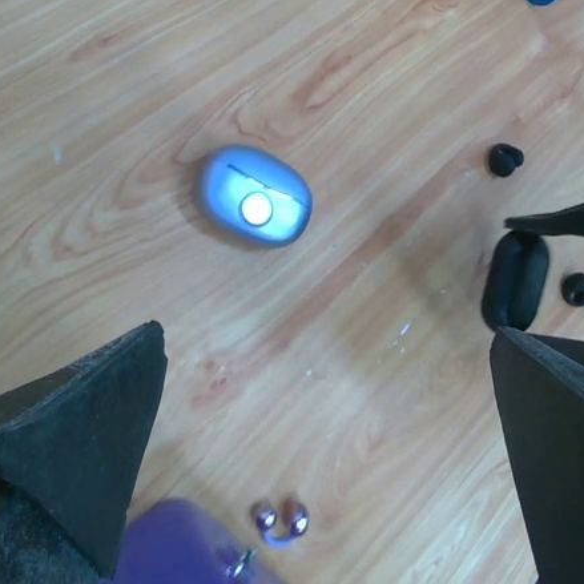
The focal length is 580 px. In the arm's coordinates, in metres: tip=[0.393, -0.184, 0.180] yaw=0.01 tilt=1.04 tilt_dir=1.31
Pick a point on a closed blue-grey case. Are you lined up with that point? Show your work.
Closed blue-grey case: at (254, 197)
Going straight down, the gripper lands at: (190, 329)
Gap right in the picture ≈ 0.024 m
Gap up in the picture ≈ 0.067 m
Picture right, in the arm's axes = (cos(yaw), sin(yaw)) = (cos(0.01), sin(0.01)) = (1.000, 0.010)
Picture up, in the arm's axes = (-sin(yaw), cos(yaw)) = (-0.010, 1.000)
Move = gap right × picture right + gap up × picture up = 0.024 × (1.000, 0.010) + 0.067 × (-0.010, 1.000) = (0.023, 0.067) m
Goal = tip + move = (0.393, -0.184) + (0.023, 0.067) = (0.416, -0.117) m
Distance to move = √(0.023² + 0.067²) = 0.071 m
Lined up (within 0.02 m)? 0.071 ≥ 0.02, so no
